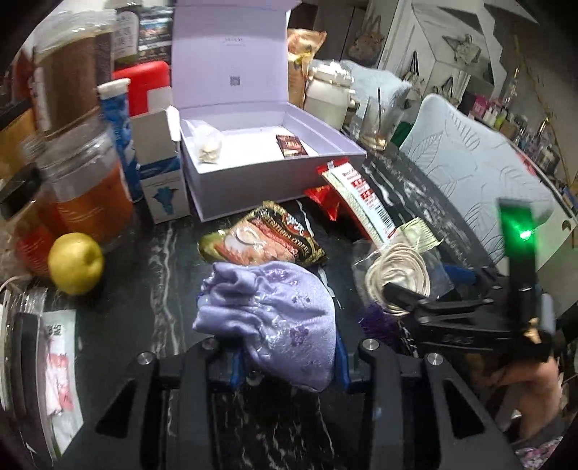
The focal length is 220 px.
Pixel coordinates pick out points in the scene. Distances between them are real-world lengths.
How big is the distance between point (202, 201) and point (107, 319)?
0.140m

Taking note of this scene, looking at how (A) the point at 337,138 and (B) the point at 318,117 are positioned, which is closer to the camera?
(A) the point at 337,138

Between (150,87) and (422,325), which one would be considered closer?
(422,325)

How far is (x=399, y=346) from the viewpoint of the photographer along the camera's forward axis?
165 millimetres

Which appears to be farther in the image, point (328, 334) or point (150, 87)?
point (150, 87)

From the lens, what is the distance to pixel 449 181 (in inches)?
16.64

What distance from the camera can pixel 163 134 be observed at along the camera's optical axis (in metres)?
0.140

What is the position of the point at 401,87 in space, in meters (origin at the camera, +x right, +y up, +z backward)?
(0.340, 0.467, -0.473)

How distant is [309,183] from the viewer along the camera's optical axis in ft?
0.844

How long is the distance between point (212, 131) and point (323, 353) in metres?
0.301

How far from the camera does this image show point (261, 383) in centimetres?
13.3

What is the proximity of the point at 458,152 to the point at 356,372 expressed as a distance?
0.588 meters

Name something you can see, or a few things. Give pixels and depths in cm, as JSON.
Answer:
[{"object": "snack packet", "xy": [264, 240], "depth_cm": 15.9}, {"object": "lilac box", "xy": [253, 170], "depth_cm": 20.2}]

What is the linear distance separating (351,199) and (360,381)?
0.632ft

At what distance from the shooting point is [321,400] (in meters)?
0.130

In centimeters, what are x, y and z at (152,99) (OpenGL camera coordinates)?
(-16.1, 17.2, -18.4)

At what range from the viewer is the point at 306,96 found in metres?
0.387

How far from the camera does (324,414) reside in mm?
123
